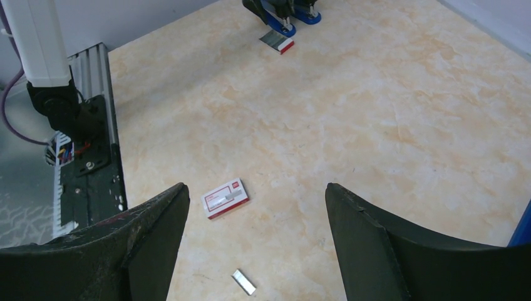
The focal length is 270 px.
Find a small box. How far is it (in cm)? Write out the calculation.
Pixel: (227, 197)
Opposite edges: (204, 208), (243, 188)
Span in the image = √((243 − 204)² + (208 − 188)²) = 44 px
Real span ≈ 6.7 cm
Distance = focal length × real span ÷ span in the image = 270 × 6.7 ÷ 44 = 41.1 cm
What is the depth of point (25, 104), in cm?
65.7
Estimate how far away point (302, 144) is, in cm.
44.8
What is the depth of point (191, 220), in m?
0.42
